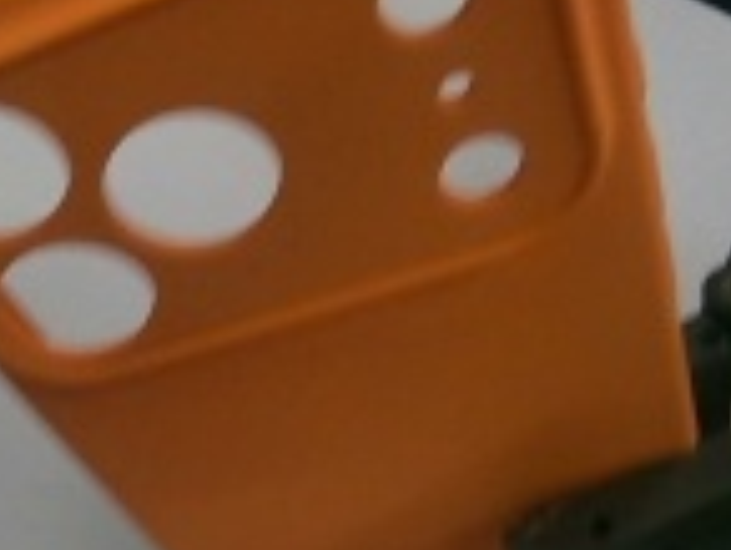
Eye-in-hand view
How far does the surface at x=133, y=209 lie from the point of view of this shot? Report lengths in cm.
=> About 30.6cm.
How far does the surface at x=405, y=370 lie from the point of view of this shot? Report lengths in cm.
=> About 12.2cm.
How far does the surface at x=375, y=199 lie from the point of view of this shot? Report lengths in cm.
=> About 10.6cm.
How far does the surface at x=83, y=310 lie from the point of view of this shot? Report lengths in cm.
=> About 27.4cm.
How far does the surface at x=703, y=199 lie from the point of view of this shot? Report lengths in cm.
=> About 38.6cm.
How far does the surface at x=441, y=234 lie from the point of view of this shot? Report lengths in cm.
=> About 11.0cm.
